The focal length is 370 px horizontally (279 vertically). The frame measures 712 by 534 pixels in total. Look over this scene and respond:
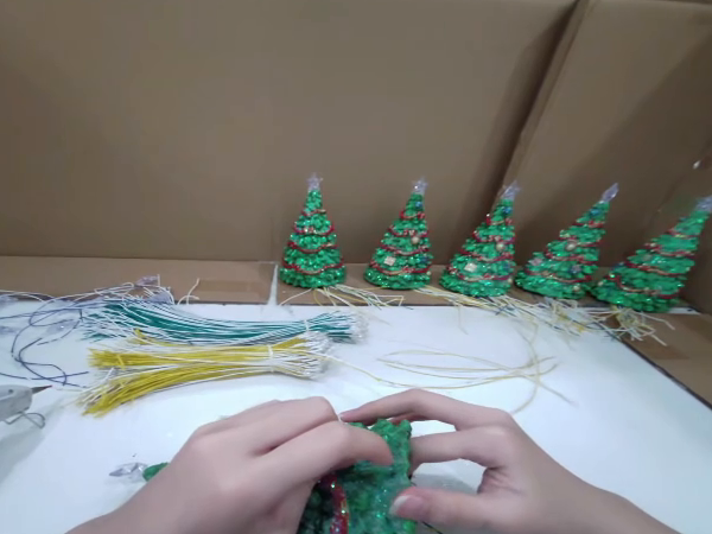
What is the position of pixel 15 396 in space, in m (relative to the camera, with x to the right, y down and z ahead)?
(-0.245, 0.123, 0.226)

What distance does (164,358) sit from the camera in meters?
0.306

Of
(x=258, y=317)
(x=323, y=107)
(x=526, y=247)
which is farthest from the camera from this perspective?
(x=526, y=247)

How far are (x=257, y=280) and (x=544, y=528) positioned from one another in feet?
1.573

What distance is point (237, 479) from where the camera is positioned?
0.355ft

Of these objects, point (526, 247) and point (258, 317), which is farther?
point (526, 247)

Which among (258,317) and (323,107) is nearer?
(258,317)

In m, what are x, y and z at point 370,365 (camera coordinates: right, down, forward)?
(0.014, 0.136, 0.373)

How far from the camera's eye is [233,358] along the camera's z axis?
0.322m

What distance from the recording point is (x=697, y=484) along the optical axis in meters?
0.266

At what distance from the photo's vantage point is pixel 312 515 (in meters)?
0.155

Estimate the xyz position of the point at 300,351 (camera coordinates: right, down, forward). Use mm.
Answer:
(-52, 106, 333)

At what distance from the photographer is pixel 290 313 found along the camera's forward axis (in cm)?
46.7

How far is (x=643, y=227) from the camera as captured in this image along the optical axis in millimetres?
727

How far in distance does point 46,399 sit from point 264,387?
0.187m

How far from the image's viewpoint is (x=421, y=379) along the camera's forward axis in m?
0.361

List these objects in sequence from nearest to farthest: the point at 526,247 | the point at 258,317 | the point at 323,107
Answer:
the point at 258,317, the point at 323,107, the point at 526,247

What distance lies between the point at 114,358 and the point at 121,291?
0.210 m

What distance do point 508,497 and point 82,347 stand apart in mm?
408

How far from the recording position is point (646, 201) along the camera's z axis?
2.299 feet

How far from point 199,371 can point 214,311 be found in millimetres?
152

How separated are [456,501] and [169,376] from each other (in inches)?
10.28
